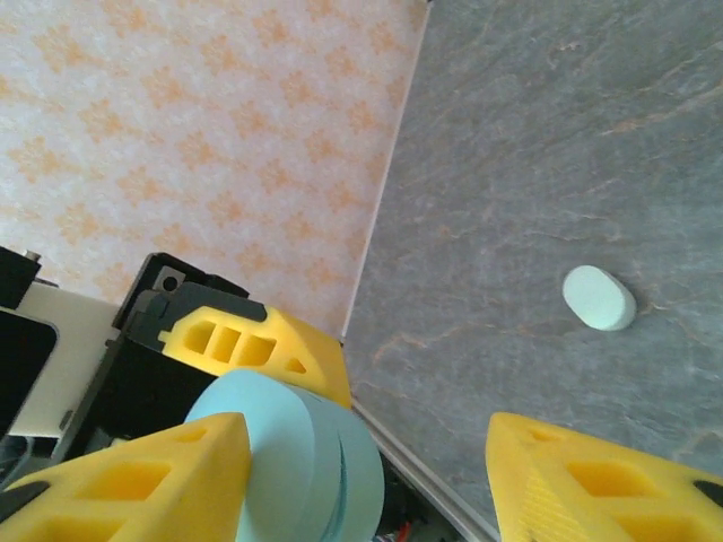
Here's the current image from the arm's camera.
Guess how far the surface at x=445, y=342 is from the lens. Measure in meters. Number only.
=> 0.531
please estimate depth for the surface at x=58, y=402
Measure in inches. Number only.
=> 6.2
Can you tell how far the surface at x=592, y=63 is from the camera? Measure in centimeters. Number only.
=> 43.1
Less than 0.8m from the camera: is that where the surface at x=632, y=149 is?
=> yes
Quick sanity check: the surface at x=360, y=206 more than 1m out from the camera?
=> no
